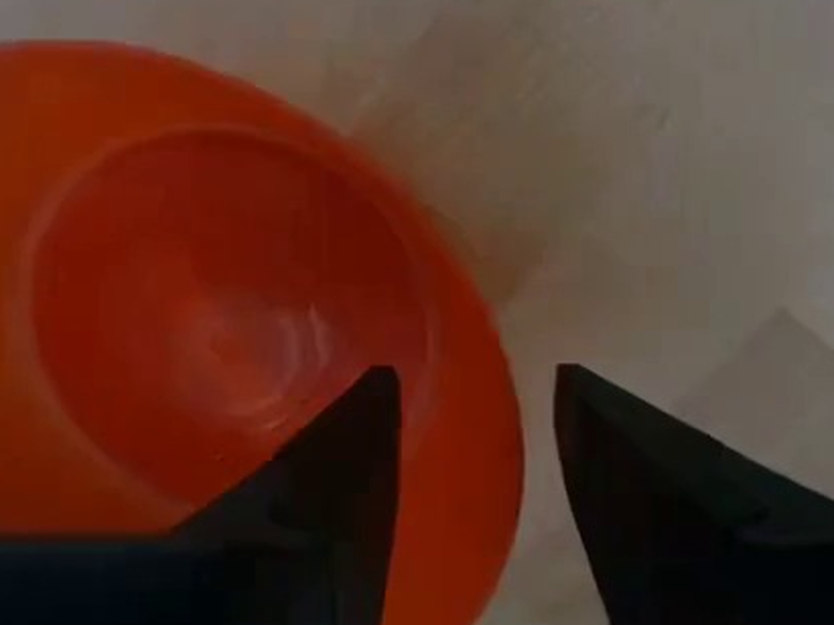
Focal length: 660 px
required lateral move for the small orange bowl at pixel 104,264: left
the small orange bowl at pixel 104,264 range from camera: 132 mm
the small orange bowl at pixel 104,264 vertical displacement from fingertip boresight, wrist camera: up by 13 mm
